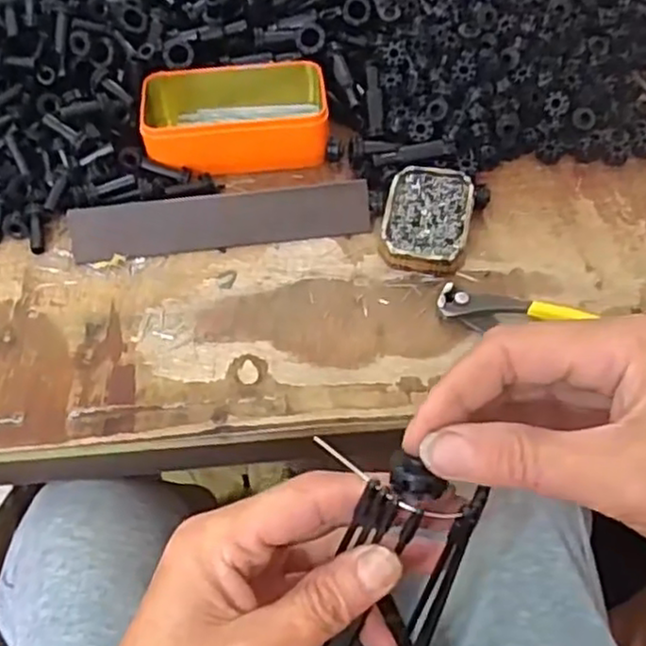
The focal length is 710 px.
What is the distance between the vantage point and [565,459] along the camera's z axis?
0.21 metres

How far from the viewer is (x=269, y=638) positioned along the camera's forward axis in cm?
22.6

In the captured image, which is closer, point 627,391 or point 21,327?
point 627,391

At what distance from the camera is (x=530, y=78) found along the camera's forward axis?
560mm

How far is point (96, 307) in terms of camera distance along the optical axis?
0.49m

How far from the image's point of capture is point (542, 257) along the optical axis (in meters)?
0.51

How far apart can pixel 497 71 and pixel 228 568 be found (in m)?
0.47

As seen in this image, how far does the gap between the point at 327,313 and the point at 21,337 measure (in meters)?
0.21

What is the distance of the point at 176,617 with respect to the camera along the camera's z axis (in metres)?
0.23

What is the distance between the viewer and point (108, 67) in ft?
1.85

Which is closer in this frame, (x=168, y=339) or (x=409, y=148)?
(x=168, y=339)

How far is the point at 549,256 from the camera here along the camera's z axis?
20.03 inches

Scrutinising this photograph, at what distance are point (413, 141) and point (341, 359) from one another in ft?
0.63

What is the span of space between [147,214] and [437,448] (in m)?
0.36

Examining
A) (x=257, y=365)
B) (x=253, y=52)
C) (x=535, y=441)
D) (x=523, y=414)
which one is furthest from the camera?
(x=253, y=52)

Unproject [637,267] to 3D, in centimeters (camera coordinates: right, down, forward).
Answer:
(22.2, -3.9, 49.8)

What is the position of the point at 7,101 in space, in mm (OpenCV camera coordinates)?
(-245, -172, 551)

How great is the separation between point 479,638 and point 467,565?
45 mm

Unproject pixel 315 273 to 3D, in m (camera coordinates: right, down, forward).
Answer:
(-0.005, -0.035, 0.507)

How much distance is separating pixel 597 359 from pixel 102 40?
0.49 meters

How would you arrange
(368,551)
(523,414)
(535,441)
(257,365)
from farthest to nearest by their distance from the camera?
1. (257,365)
2. (523,414)
3. (368,551)
4. (535,441)

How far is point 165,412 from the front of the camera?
17.61 inches

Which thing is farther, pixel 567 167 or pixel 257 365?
pixel 567 167
